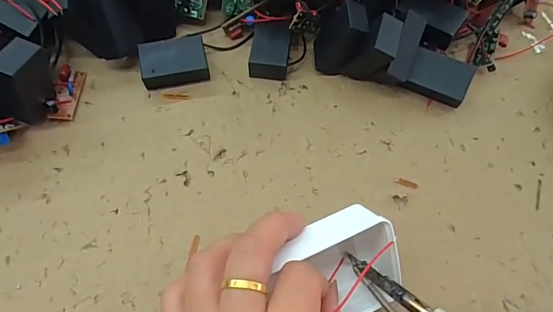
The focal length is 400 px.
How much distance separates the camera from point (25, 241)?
241 mm

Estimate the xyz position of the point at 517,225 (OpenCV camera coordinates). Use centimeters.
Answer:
(15.4, 4.4, 25.7)

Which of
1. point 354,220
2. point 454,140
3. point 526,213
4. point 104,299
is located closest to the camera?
point 354,220

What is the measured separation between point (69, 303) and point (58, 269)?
0.072ft

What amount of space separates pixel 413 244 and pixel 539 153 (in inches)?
4.78

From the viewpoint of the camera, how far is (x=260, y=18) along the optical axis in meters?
0.314

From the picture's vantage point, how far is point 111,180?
0.262m

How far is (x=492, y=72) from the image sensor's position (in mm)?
319

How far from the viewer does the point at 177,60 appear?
291 millimetres

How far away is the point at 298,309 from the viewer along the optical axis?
6.26 inches

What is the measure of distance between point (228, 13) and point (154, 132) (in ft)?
0.389

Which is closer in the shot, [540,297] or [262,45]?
[540,297]

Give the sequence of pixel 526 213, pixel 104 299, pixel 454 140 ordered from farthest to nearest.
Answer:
pixel 454 140 > pixel 526 213 > pixel 104 299

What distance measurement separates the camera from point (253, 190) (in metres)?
0.264

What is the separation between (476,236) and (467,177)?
42 mm

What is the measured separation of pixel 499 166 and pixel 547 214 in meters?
0.041

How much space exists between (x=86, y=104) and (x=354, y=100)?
0.646ft

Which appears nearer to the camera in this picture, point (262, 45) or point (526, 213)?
point (526, 213)

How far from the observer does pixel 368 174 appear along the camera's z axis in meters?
0.271

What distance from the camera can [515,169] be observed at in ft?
0.907

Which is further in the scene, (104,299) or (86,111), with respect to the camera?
(86,111)

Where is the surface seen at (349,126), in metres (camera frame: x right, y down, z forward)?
(0.053, -0.021, 0.290)

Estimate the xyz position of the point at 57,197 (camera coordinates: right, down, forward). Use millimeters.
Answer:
(-140, 27, 256)
